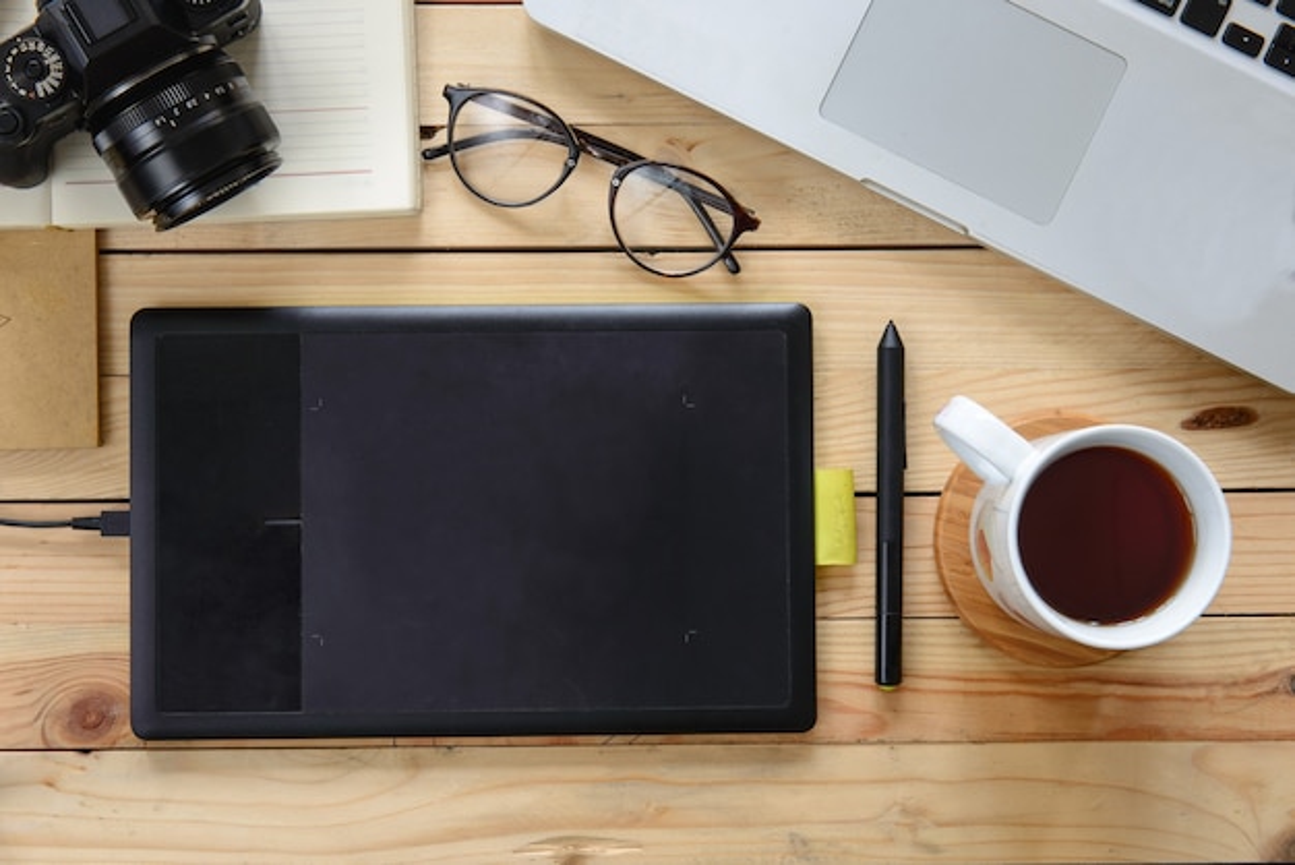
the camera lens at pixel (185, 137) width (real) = 6.3 cm.
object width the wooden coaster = 9.3 cm.
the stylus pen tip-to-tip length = 14.7 cm.
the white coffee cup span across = 8.5 cm.
